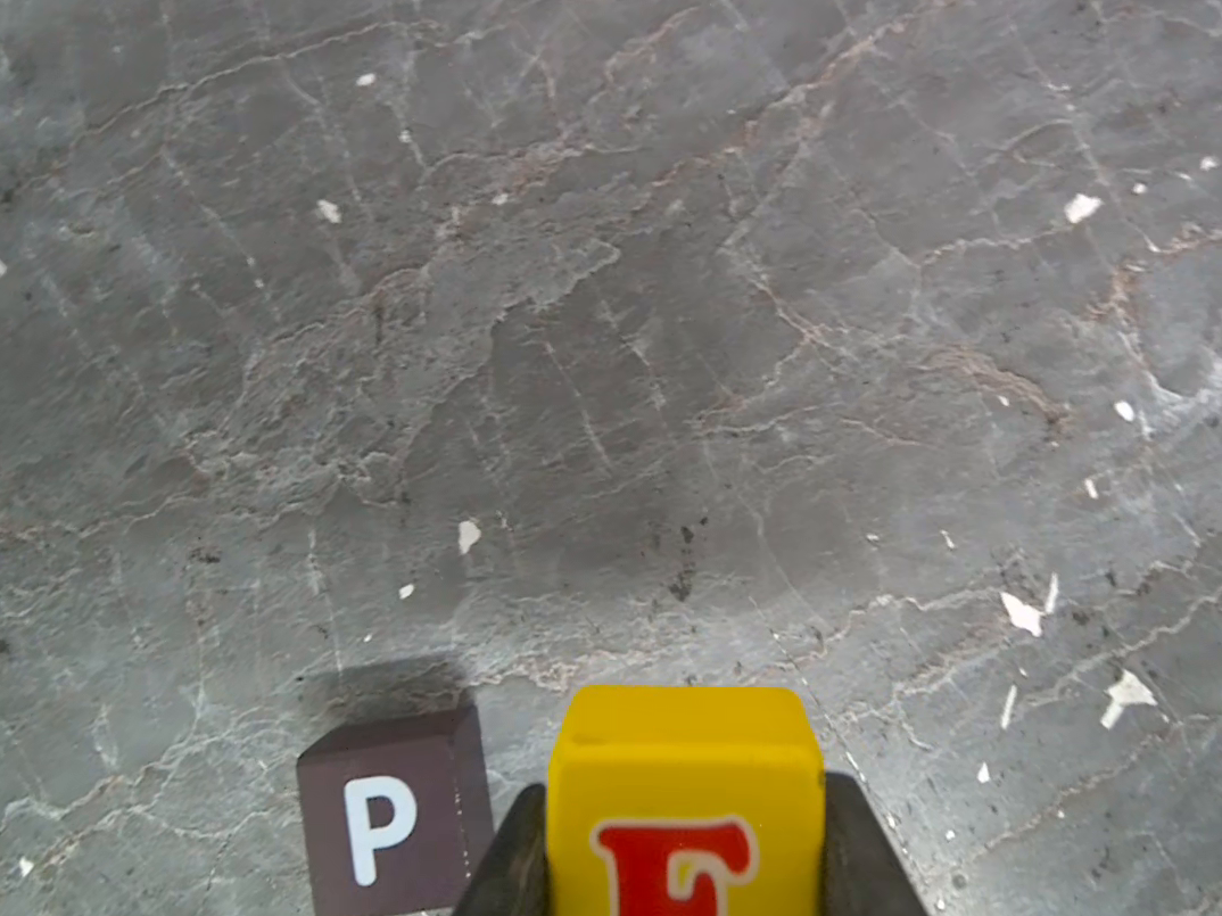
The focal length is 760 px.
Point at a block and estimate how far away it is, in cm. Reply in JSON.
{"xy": [685, 781], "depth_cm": 7.7}
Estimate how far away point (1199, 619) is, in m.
0.146
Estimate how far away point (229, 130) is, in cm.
15.5
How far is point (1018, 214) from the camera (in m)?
0.149
